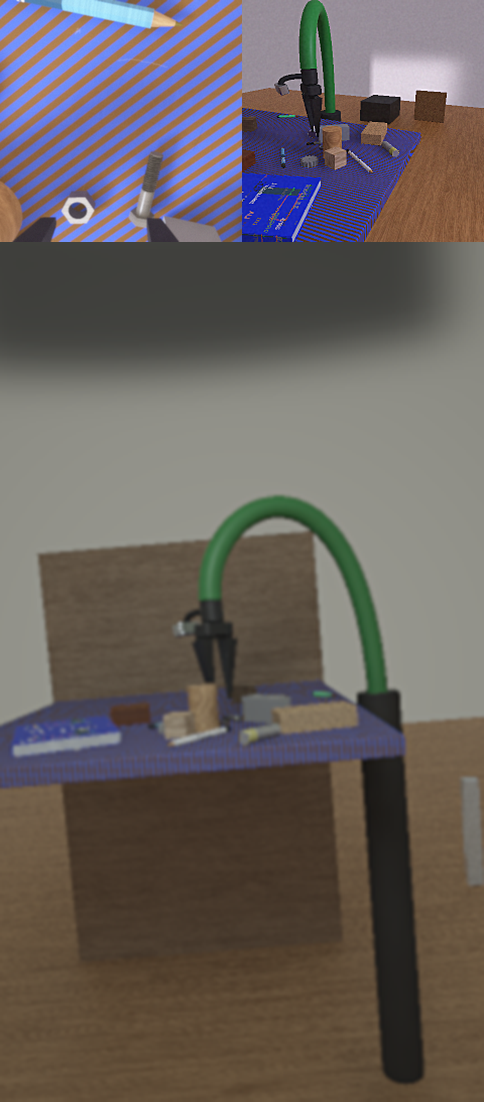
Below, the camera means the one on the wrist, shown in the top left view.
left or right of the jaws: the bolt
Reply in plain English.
right
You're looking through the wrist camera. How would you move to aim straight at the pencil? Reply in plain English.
It needs 5 mm to the right and 94 mm up.
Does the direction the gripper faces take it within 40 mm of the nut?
yes
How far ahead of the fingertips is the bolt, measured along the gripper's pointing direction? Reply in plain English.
Something like 32 mm.
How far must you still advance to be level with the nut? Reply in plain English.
39 mm in the pointing direction.
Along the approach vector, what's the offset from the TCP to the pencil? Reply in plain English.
The pencil: 29 mm.
